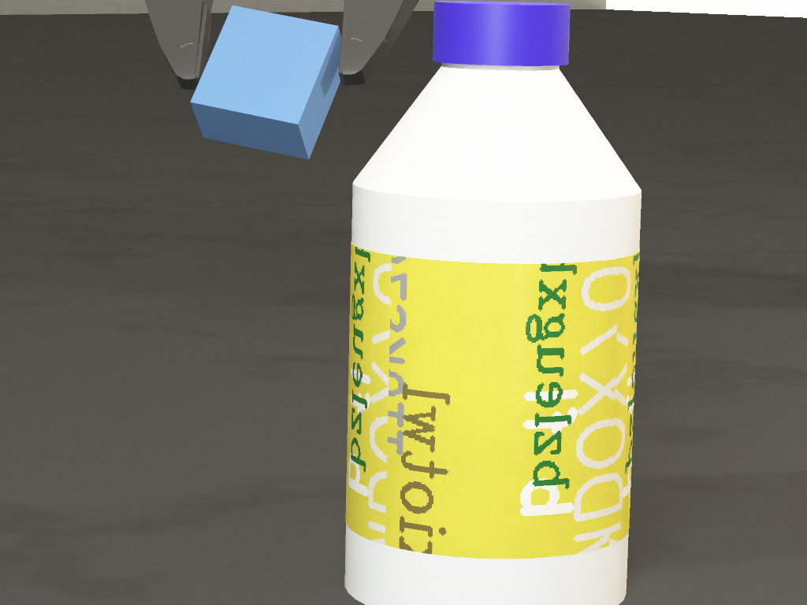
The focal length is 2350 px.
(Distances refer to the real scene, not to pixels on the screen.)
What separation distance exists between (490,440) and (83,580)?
103 mm

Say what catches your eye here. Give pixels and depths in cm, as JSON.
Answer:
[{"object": "block", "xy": [269, 82], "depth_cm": 61.7}]

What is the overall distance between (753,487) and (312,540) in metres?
0.14

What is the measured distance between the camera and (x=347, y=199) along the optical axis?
1.35 metres

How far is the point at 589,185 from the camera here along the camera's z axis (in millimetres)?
499

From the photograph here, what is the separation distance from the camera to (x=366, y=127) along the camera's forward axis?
1.90 metres

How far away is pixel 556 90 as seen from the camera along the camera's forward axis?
20.05 inches

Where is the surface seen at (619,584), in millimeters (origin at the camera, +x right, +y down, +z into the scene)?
(48, 63, 524)

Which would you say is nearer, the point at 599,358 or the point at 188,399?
the point at 599,358

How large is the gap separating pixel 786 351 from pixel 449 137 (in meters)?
0.39

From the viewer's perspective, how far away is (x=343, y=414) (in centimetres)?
73.0

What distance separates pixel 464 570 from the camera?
50.4 cm

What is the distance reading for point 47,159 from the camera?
155.4 cm

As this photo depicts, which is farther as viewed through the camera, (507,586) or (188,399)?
(188,399)

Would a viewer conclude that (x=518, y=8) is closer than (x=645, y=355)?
Yes

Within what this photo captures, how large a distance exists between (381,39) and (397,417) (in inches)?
6.01

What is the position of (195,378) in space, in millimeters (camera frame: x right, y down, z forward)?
(-70, 25, 785)

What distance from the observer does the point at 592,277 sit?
0.50 metres
